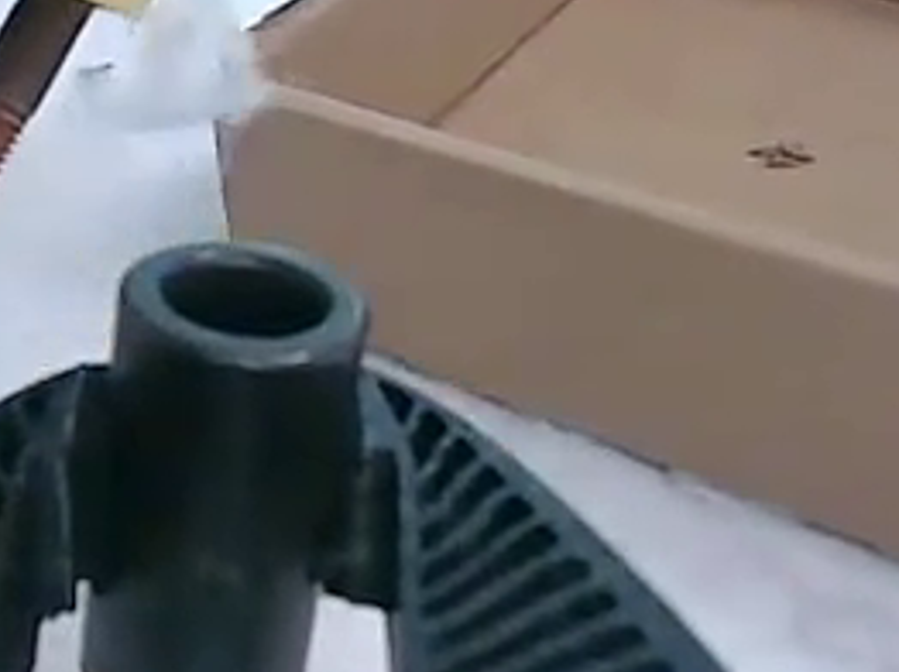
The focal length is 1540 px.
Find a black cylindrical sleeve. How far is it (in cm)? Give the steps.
Position in the image: (214, 560)
Edge pixels: (95, 492), (356, 499)
Apparent span = √((356 − 95)² + (499 − 492)²) = 261 px
Actual span ≈ 2.0 cm
Depth = focal length × actual span / apparent span = 1540 × 2.0 / 261 = 11.8 cm
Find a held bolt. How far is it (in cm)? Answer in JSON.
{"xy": [5, 118], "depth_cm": 19.0}
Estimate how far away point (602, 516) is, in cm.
20.0
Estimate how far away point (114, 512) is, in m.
0.120
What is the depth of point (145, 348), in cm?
11.4
